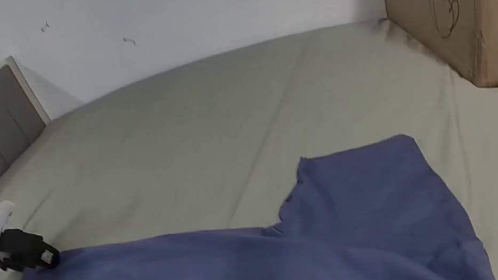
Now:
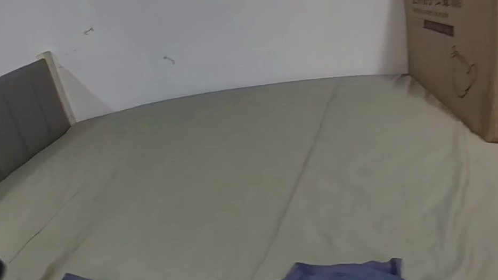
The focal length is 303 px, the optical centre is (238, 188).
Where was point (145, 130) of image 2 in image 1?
[112, 120]
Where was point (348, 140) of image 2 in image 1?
[318, 101]
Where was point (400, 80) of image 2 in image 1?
[378, 26]
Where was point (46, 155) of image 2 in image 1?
[23, 161]
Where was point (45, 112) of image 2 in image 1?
[17, 117]
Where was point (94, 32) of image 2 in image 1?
[51, 27]
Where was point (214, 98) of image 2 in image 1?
[181, 73]
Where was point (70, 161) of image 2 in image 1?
[42, 165]
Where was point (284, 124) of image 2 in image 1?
[249, 92]
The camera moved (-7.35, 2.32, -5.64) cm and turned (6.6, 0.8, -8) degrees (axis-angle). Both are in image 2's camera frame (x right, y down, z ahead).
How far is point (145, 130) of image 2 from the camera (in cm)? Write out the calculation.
Match in image 1: (112, 120)
Lens distortion: too large to triangulate
Depth ≈ 92.1 cm
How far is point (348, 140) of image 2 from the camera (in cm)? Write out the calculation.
Match in image 1: (318, 101)
Lens distortion: too large to triangulate
Depth ≈ 59.8 cm
